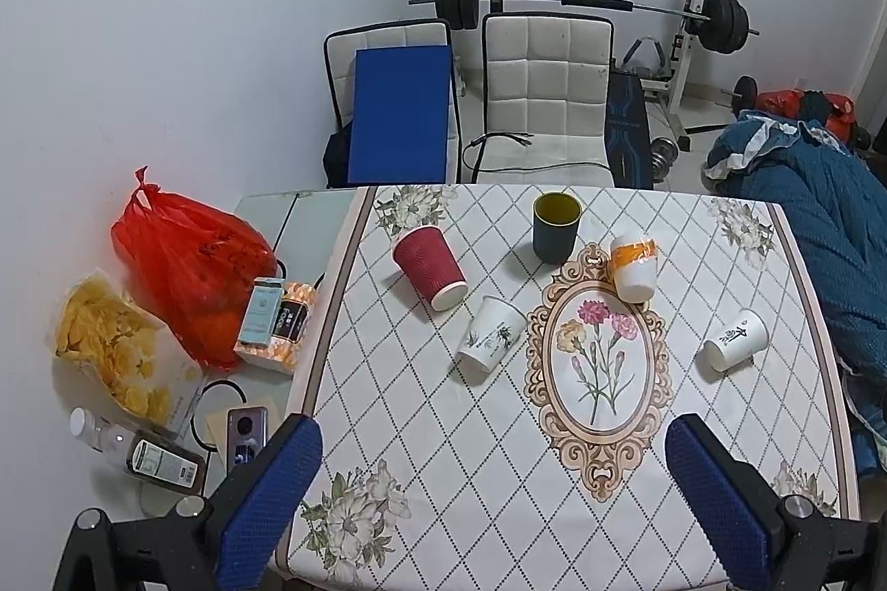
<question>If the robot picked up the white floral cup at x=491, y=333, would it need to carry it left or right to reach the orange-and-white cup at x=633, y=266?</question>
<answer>right</answer>
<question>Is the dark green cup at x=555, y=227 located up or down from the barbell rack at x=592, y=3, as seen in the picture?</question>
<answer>down</answer>
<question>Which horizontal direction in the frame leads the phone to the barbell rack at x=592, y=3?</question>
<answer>right</answer>
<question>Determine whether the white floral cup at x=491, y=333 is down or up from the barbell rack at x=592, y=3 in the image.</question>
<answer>down</answer>
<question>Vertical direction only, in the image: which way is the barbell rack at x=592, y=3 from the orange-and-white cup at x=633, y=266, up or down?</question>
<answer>up</answer>
